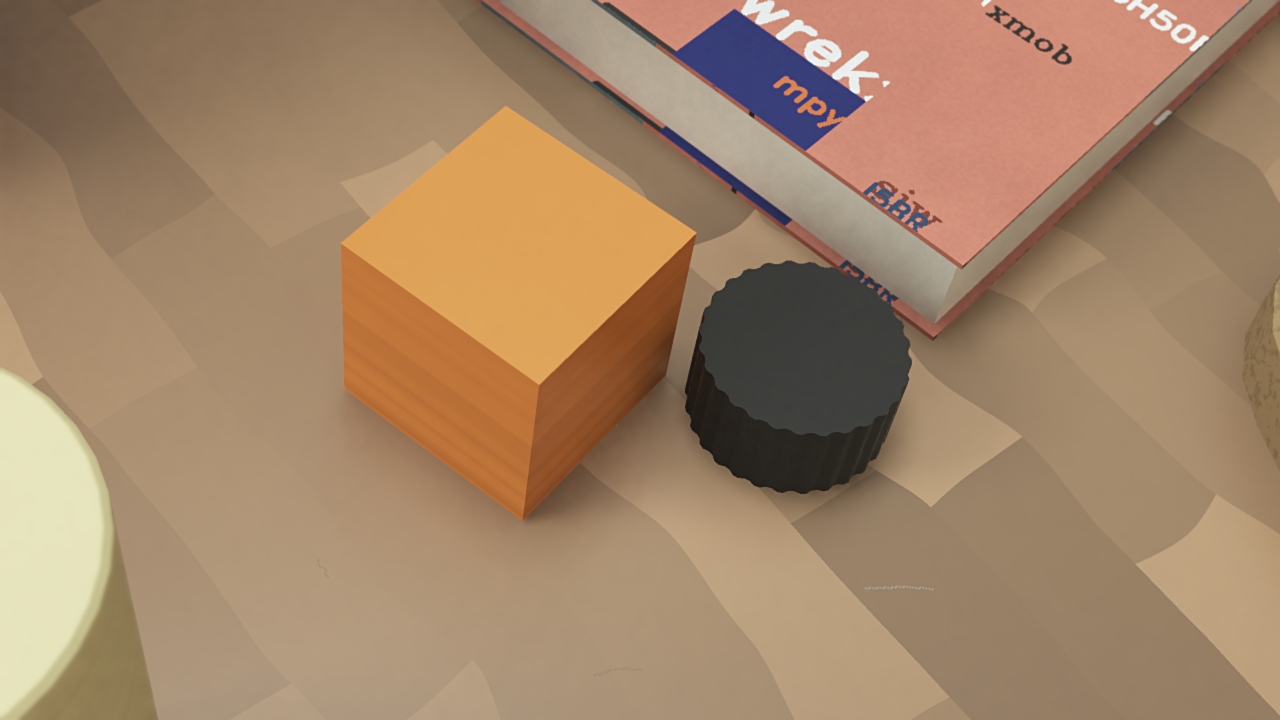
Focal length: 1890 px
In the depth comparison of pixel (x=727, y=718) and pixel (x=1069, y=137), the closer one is pixel (x=727, y=718).
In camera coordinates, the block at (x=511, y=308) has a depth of 24.4 centimeters.
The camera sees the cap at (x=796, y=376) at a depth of 26.6 centimeters.
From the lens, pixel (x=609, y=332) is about 24.9 centimeters away.
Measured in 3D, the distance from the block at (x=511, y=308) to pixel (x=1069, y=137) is 10.1 centimeters.
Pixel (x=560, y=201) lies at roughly 25.6 centimeters from the camera.
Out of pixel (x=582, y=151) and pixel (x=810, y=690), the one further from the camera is pixel (x=582, y=151).
